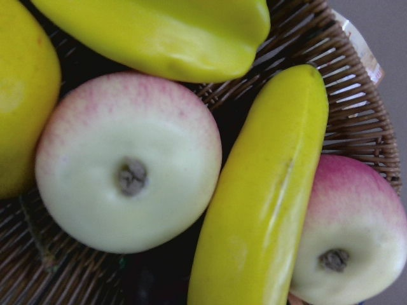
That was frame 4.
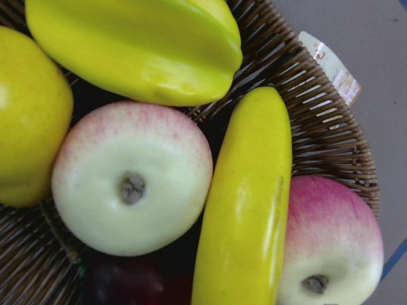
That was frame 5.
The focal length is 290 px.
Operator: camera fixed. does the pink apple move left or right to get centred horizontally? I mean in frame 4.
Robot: right
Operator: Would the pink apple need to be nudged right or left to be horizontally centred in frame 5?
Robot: right
